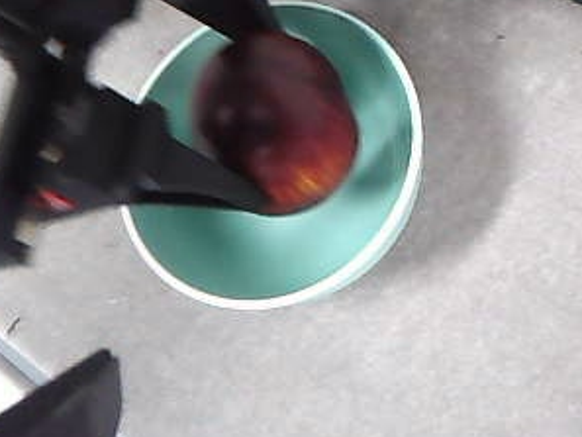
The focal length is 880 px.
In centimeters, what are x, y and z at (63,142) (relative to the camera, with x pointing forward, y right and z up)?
(23.4, -5.9, 2.0)

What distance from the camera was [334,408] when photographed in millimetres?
351

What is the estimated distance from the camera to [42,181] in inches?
9.21

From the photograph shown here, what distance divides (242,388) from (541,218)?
0.456ft

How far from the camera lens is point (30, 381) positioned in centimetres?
40.8

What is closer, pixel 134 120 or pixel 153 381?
pixel 134 120

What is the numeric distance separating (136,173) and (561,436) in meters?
0.181

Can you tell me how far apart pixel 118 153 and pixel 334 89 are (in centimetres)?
8.8

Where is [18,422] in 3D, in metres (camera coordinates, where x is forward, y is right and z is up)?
(0.103, -0.030, -0.023)

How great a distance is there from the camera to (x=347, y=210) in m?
0.365

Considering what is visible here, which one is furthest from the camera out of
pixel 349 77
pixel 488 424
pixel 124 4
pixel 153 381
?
pixel 153 381

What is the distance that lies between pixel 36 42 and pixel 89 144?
2.9cm

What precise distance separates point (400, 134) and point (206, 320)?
116mm

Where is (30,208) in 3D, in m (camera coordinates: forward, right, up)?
(0.235, -0.067, 0.003)

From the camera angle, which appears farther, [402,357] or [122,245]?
[122,245]

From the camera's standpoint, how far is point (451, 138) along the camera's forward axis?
0.361 m

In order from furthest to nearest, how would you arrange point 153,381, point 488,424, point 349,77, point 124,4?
point 153,381 > point 349,77 > point 488,424 > point 124,4

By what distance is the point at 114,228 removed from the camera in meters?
0.409

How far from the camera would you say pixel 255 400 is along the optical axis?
1.193 feet

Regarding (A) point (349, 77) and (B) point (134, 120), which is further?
(A) point (349, 77)

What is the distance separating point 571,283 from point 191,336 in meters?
0.159

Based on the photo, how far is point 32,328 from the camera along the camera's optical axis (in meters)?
0.410

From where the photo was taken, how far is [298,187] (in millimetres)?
301
